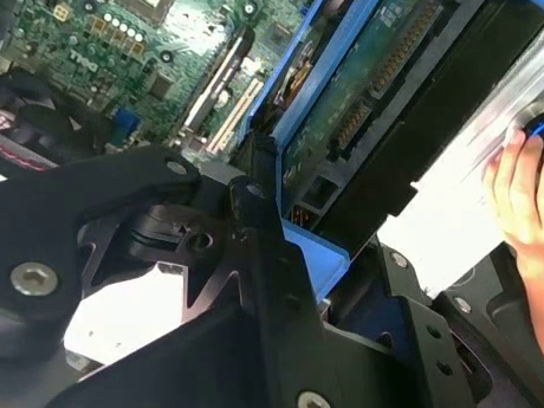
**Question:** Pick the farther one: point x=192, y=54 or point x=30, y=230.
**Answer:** point x=192, y=54

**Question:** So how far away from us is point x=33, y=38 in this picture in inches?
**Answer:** 16.2

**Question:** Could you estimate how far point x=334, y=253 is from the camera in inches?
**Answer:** 4.7

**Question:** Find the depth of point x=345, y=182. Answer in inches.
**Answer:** 4.7

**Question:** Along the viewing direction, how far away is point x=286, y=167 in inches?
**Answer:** 5.5

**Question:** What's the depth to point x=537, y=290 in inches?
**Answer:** 21.2

